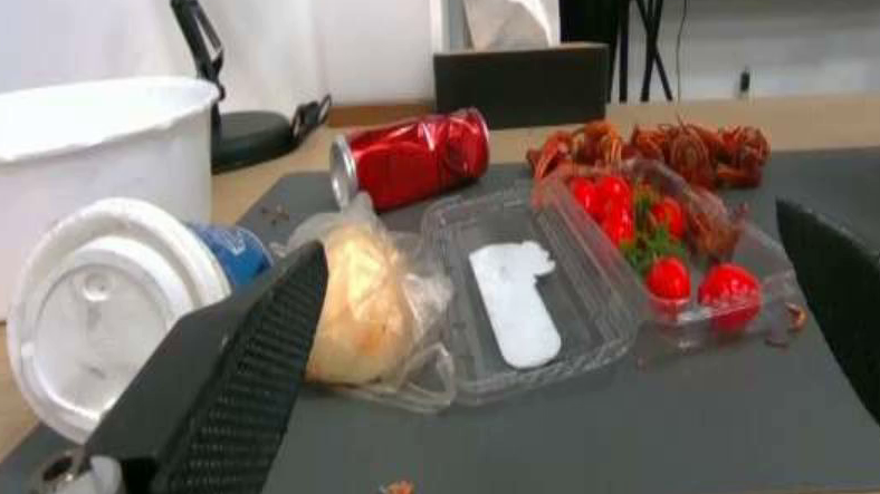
Let me know the length of the red soda can. (in mm) Leave out the unit.
146
For this photo, is the red soda can or the plastic-wrapped bun @ (364,338) closer to the camera?
plastic-wrapped bun
